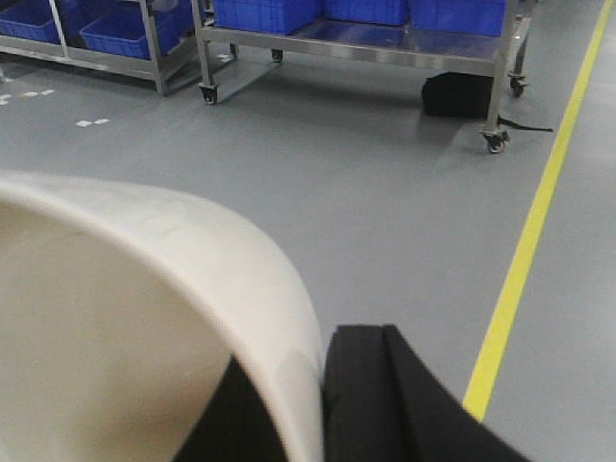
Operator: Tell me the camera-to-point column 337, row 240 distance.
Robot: about 1.84 meters
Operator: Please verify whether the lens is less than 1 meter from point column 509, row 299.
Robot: no
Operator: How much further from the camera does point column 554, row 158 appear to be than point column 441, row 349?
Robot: about 0.79 meters
